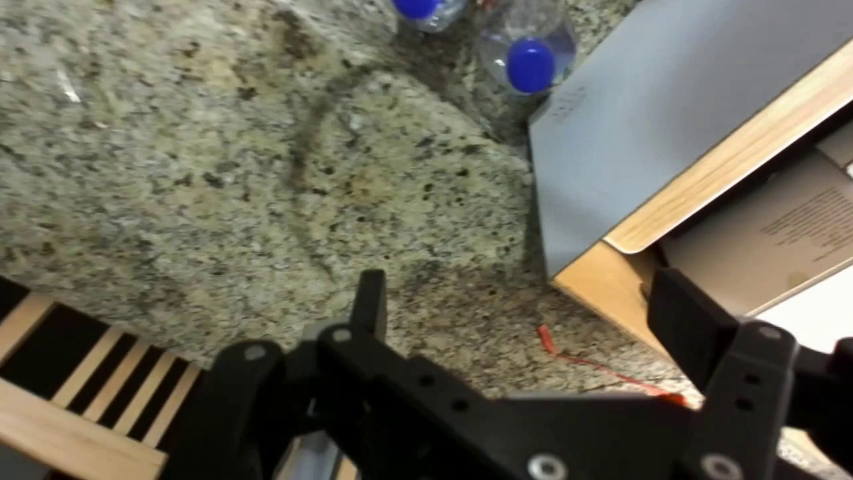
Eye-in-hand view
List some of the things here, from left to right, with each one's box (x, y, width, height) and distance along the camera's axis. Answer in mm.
1. plastic bottle: [477, 0, 99, 95]; 304 mm
2. orange cord: [537, 324, 149, 82]; 549 mm

